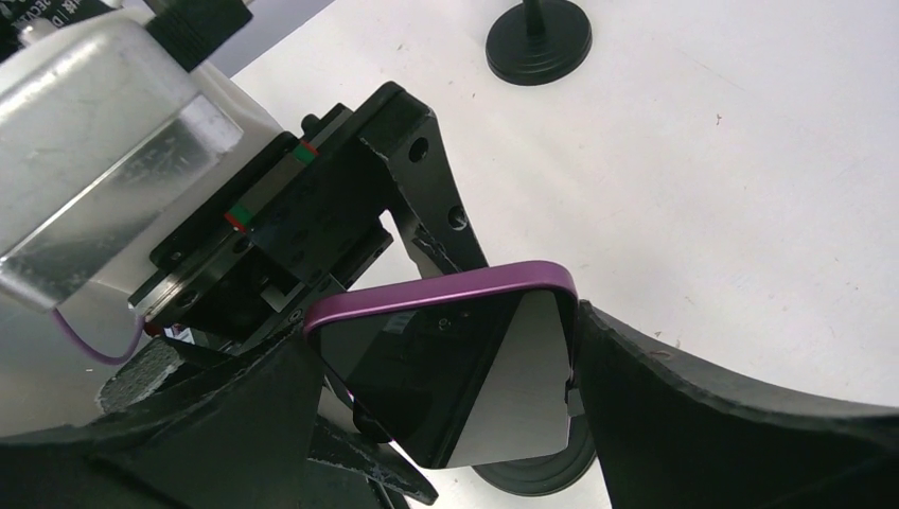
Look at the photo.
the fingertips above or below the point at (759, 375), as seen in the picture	above
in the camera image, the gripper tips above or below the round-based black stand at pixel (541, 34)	below
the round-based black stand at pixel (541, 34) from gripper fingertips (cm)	43.1
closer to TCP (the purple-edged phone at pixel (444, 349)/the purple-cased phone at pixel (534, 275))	purple-edged phone
